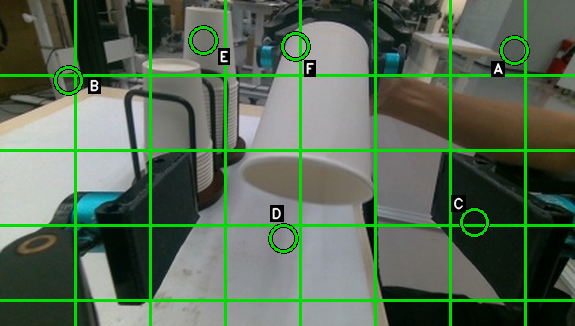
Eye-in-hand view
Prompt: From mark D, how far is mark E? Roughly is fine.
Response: 25 cm.

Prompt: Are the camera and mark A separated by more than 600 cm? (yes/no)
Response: No.

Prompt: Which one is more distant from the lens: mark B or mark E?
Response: Mark B.

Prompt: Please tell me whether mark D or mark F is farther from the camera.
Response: Mark D.

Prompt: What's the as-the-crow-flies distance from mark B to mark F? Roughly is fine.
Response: 249 cm.

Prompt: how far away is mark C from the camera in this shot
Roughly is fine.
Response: 8 cm.

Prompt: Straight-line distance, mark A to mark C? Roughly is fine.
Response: 560 cm.

